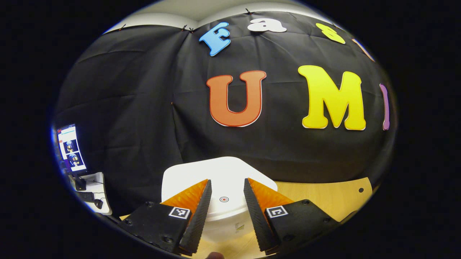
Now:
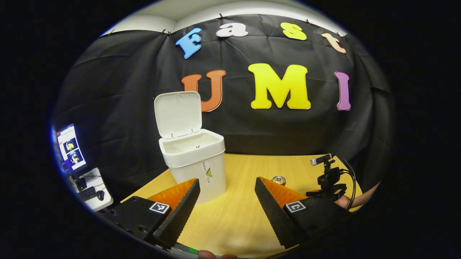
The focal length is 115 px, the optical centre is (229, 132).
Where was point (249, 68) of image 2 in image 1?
[299, 70]
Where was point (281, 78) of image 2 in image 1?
[338, 87]
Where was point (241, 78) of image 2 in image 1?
[286, 83]
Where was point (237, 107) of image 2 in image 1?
[281, 123]
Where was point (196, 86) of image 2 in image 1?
[226, 90]
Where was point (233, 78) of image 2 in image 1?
[276, 82]
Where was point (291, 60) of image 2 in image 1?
[342, 65]
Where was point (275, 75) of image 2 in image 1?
[331, 83]
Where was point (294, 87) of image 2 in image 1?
[351, 101]
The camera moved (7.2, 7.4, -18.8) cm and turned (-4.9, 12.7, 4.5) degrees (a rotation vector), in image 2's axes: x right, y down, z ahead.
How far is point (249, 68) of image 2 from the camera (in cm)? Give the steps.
Match in image 1: (299, 70)
Lens distortion: too large to triangulate
Estimated depth ≈ 58.0 cm
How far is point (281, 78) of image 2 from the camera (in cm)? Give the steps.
Match in image 1: (338, 87)
Lens distortion: too large to triangulate
Estimated depth ≈ 54.5 cm
